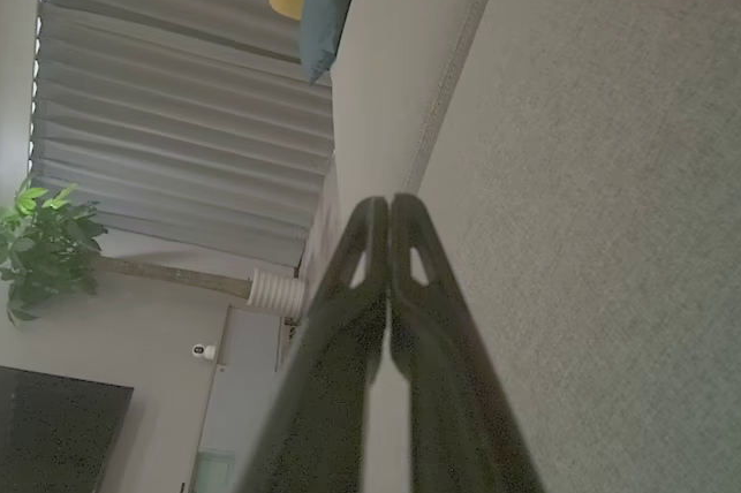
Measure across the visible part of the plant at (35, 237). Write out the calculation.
Actual span ≈ 67.3 cm
Endpoints: (17, 194), (60, 294)
Span in pixels = sqrt((60 - 17)^2 + (294 - 194)^2) = 109 px
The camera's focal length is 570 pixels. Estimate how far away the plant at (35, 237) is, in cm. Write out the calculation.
Distance from the camera = focal length * actual span / span in pixels = 570 * 67.3 / 109 = 351.9 cm
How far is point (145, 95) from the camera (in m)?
3.926
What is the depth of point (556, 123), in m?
0.264
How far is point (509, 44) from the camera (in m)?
0.342
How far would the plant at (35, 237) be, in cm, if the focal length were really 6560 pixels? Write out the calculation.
Distance from the camera = focal length * actual span / span in pixels = 6560 * 67.3 / 109 = 4050.3 cm
